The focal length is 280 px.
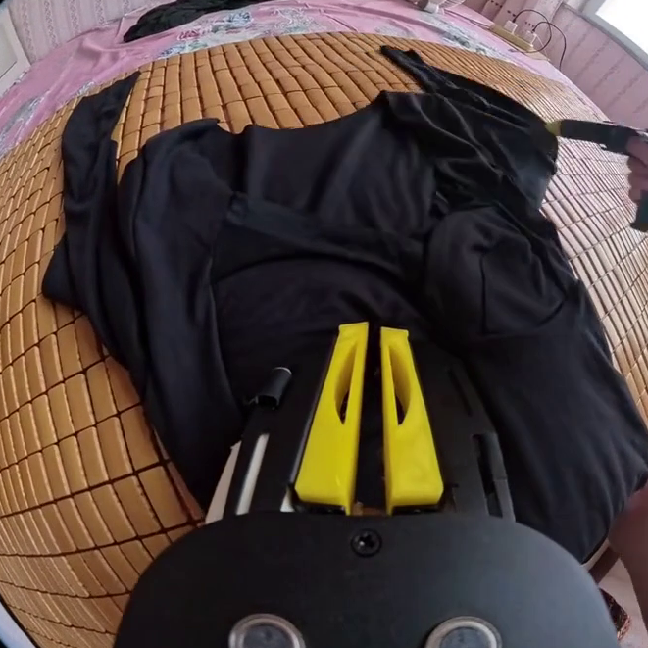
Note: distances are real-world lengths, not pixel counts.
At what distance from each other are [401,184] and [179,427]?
0.303 meters

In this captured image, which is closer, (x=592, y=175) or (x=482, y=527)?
(x=482, y=527)

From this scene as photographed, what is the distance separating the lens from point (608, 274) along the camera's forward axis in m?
0.285

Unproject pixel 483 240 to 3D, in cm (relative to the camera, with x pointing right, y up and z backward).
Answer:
(15.4, 8.4, -23.3)

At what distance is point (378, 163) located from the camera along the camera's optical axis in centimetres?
27.7

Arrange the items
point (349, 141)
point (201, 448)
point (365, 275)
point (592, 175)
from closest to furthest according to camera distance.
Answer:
point (201, 448)
point (365, 275)
point (349, 141)
point (592, 175)

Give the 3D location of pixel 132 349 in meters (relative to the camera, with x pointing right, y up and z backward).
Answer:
(-0.149, -0.019, -0.188)

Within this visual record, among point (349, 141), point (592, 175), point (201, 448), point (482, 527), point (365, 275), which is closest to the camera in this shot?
point (482, 527)

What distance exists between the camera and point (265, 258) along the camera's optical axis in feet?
0.735

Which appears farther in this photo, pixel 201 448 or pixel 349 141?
pixel 349 141

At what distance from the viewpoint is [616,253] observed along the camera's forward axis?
0.990ft

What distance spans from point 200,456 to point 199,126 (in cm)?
31.6

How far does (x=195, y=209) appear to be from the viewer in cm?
22.7

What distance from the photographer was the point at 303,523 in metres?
0.050

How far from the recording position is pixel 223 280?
213 mm

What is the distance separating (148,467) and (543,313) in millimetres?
381

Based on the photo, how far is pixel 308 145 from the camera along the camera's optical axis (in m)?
0.279

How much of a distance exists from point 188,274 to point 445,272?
213mm

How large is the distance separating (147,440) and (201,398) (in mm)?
67

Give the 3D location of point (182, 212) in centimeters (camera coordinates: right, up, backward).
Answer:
(-13.0, 9.8, -22.4)

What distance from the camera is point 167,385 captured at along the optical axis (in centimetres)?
18.0

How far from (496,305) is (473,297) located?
27mm

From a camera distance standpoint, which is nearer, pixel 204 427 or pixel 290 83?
pixel 204 427
